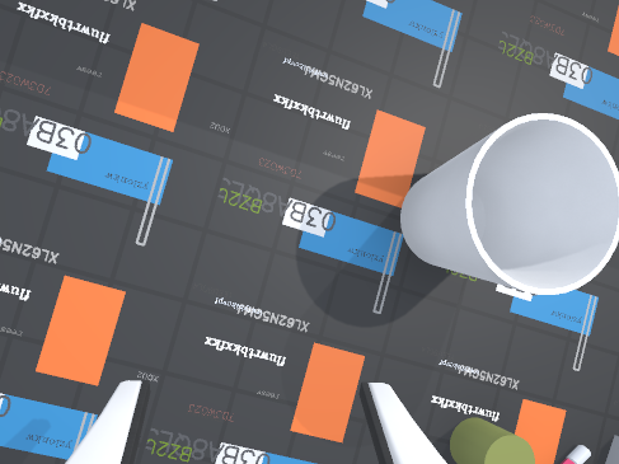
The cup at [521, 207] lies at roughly 12.6 inches from the camera.
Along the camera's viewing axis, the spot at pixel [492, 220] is 13.3 inches out.
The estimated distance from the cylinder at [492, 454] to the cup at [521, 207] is 5.8 inches.
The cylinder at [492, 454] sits 11.8 inches from the camera.
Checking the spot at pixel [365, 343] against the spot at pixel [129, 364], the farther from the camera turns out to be the spot at pixel [365, 343].
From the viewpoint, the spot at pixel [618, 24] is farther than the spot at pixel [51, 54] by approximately 4.7 inches.
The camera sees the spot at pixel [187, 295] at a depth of 11.2 inches.
